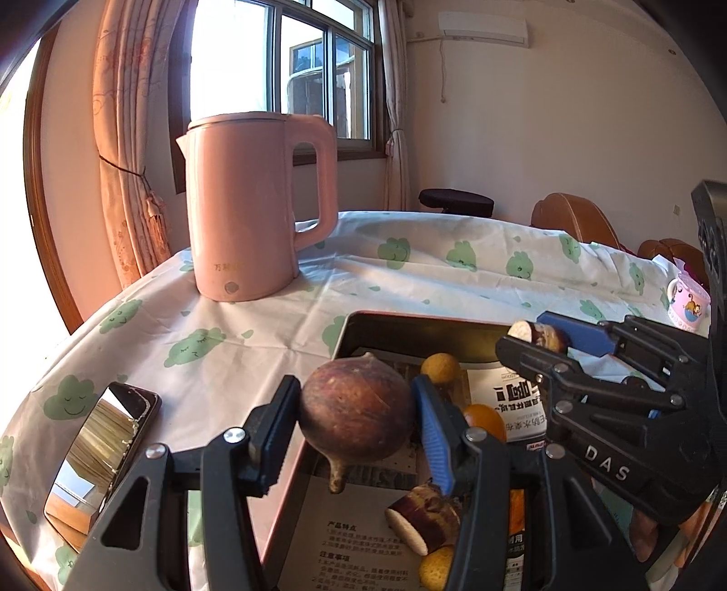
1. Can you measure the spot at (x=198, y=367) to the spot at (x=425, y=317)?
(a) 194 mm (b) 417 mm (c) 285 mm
(a)
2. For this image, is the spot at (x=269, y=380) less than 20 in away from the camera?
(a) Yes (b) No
(a)
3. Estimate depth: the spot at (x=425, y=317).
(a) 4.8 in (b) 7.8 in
(b)
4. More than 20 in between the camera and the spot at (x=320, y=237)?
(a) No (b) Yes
(a)
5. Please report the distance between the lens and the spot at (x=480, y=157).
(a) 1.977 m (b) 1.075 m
(a)
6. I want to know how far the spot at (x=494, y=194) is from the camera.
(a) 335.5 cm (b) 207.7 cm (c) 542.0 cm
(b)
